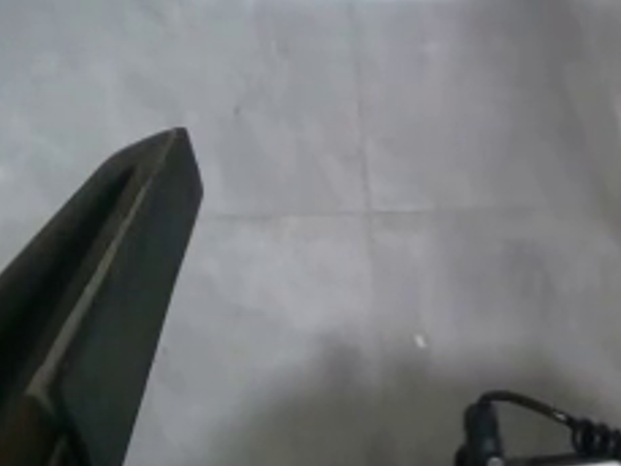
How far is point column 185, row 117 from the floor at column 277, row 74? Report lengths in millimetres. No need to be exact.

around 94 mm

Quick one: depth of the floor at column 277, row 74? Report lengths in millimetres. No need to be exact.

around 840 mm

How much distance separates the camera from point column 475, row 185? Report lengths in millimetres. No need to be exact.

around 835 mm

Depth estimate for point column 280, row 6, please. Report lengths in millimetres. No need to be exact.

around 857 mm

